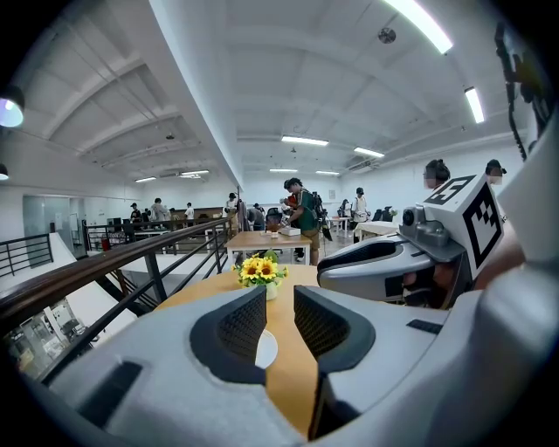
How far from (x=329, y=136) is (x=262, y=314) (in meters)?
4.77

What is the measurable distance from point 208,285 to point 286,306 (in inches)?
15.87

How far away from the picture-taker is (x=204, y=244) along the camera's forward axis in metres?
1.39

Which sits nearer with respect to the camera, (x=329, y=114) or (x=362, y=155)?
(x=329, y=114)

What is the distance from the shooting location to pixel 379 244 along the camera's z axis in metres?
0.14

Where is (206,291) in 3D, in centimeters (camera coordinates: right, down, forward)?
(-34.2, 32.0, 53.0)

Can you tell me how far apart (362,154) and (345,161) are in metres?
0.99

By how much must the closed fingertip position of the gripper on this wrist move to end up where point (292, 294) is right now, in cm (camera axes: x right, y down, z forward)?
(4.5, 25.6, 41.5)

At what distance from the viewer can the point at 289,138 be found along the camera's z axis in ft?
9.26

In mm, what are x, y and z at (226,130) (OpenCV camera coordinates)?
(-1051, -1833, 2196)

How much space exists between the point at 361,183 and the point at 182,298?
24.475 feet

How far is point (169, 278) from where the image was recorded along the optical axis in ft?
6.79

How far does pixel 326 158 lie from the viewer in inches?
205.28

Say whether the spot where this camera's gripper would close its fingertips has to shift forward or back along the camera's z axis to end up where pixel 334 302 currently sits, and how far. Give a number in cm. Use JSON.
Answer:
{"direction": "back", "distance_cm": 4.3}

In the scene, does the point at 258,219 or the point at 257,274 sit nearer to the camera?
the point at 257,274

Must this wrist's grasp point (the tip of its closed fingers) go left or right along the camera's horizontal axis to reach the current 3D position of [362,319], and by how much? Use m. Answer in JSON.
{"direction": "right", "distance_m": 0.030}

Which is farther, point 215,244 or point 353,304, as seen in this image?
point 215,244

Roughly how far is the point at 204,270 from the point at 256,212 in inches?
72.79

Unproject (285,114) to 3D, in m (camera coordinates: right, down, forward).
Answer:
(0.132, -2.653, 2.699)

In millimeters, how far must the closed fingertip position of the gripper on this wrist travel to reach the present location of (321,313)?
46

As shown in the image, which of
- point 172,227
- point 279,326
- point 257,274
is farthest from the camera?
point 172,227

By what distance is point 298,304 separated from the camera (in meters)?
0.09

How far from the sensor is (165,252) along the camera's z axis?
2909mm

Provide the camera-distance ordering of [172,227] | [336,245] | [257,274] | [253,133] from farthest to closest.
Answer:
[336,245]
[253,133]
[172,227]
[257,274]

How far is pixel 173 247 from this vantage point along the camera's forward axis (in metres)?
2.88

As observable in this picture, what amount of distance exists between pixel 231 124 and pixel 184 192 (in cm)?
407.8

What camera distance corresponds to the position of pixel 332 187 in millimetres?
5991
